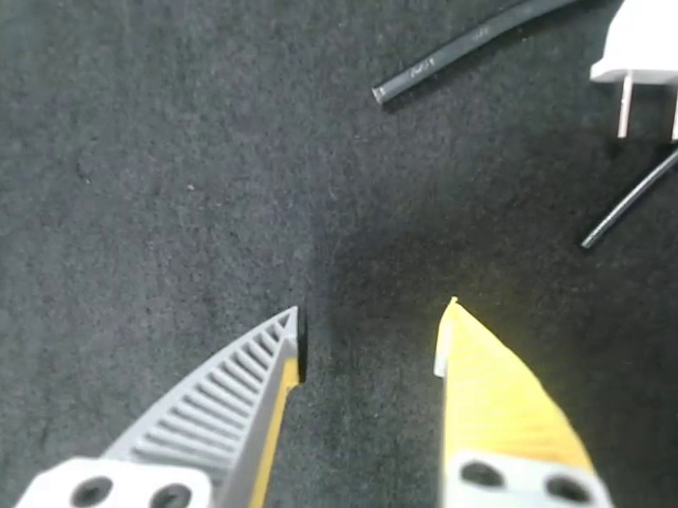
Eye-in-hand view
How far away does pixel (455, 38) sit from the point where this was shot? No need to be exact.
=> 0.12 meters.
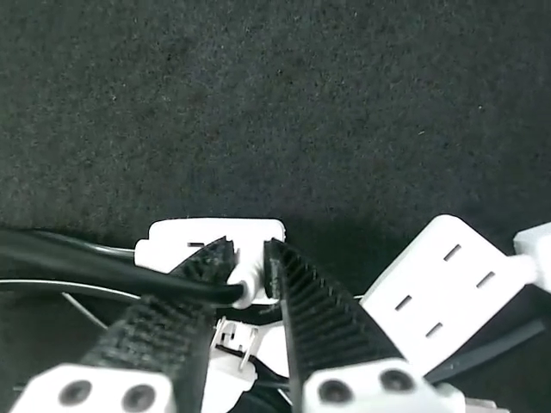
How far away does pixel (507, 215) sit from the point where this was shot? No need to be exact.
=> 0.14 meters.
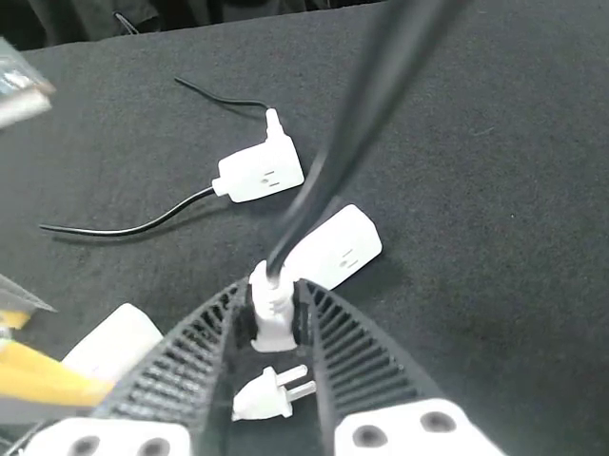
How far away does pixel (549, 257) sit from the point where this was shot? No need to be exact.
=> 0.21 meters.
